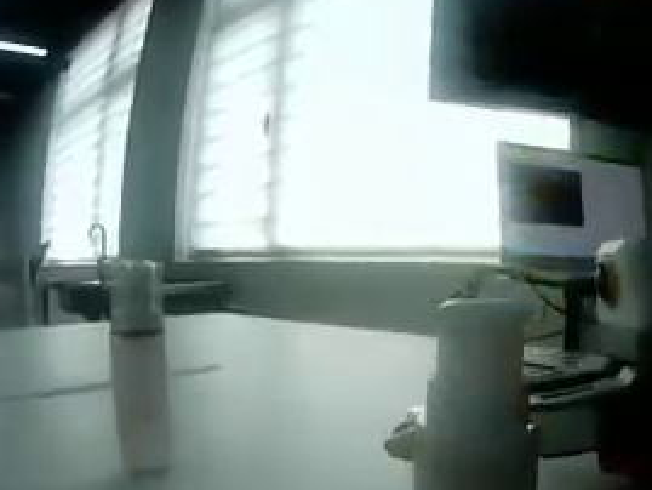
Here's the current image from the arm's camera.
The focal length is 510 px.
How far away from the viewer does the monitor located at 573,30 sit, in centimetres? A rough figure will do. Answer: It's 87 cm away.
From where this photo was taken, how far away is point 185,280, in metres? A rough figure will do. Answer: 2.20 m from the camera.
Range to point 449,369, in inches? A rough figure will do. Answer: That's 3 in.
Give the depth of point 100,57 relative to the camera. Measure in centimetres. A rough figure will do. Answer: About 347 cm.
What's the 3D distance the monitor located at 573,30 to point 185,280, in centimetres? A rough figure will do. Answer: Close to 180 cm.
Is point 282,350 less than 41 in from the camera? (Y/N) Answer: Y
